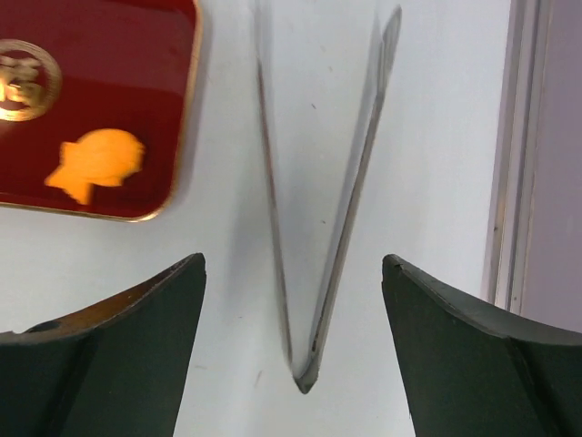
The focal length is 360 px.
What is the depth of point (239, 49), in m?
0.263
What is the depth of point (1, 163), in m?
0.233
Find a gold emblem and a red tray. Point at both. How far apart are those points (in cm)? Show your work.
Gold emblem: at (31, 77), depth: about 23.9 cm
Red tray: at (87, 66), depth: about 24.5 cm
Gap in the image plane: about 3.6 cm
Depth gap = 24.5 - 23.9 = 0.6 cm
Straight-line distance = sqrt(gap in the image plane^2 + depth gap^2) = sqrt(3.6^2 + 0.6^2) = 3.6 cm
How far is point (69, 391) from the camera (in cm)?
6.2
